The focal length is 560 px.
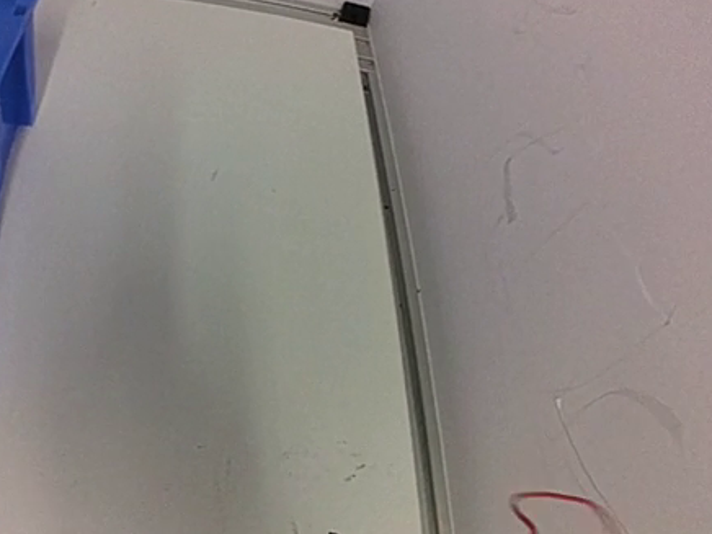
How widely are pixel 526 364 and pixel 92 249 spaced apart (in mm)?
292

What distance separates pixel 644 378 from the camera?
26.3 cm

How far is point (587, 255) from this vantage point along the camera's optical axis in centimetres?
30.7

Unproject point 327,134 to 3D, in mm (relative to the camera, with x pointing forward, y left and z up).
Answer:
(468, 24, 112)

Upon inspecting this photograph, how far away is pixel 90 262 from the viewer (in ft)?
1.12

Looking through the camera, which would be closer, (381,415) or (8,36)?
(8,36)

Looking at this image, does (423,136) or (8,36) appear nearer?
(8,36)

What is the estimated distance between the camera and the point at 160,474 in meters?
0.31

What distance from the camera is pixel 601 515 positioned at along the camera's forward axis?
27.4 centimetres

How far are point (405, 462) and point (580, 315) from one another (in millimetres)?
161

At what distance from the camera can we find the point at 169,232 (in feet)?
1.22

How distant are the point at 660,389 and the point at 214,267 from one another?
288 millimetres

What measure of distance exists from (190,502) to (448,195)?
289mm

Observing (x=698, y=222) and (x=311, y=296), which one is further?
(x=311, y=296)

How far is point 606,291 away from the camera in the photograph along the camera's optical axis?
0.29 m

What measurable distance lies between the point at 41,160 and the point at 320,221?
0.21 metres

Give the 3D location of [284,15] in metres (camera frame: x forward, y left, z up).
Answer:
(0.526, 0.069, 0.254)

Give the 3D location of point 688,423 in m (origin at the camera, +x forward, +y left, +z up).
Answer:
(0.236, -0.164, -0.075)

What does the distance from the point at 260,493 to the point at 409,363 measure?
14.8 centimetres

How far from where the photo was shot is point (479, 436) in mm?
374

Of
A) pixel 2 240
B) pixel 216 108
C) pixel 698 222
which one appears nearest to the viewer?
pixel 698 222

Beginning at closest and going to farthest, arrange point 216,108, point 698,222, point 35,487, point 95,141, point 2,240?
1. point 698,222
2. point 35,487
3. point 2,240
4. point 95,141
5. point 216,108

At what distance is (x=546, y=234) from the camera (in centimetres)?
33.7
